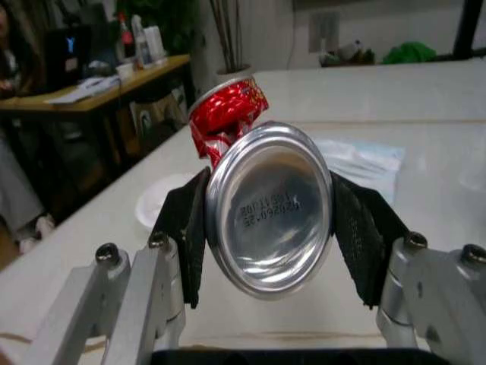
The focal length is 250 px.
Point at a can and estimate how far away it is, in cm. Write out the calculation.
Position in the image: (269, 193)
Edges: (206, 206), (332, 214)
Apparent size = √((332 − 206)² + (214 − 206)²) = 126 px
Real size ≈ 5.9 cm
Depth = focal length × real size / apparent size = 250 × 5.9 / 126 = 11.7 cm
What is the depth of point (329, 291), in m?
0.211
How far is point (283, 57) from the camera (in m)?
2.368
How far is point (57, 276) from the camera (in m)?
0.275
